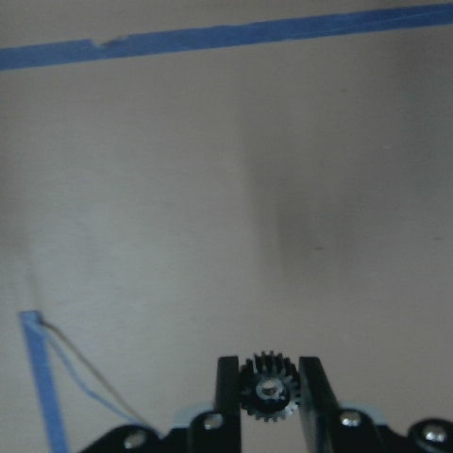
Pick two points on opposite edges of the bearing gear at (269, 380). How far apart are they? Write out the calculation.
Real span: about 2.1 cm
Endpoints: (267, 354), (272, 419)
Apparent span = sqrt((272 - 267)^2 + (419 - 354)^2) = 65 px
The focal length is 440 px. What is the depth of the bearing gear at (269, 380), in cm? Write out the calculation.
Depth = focal length * real span / apparent span = 440 * 2.1 / 65 = 14.2 cm
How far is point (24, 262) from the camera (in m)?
0.223
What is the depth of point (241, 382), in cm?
14.7
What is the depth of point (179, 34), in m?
0.211
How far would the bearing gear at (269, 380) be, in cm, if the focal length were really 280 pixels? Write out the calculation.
Depth = focal length * real span / apparent span = 280 * 2.1 / 65 = 9.0 cm
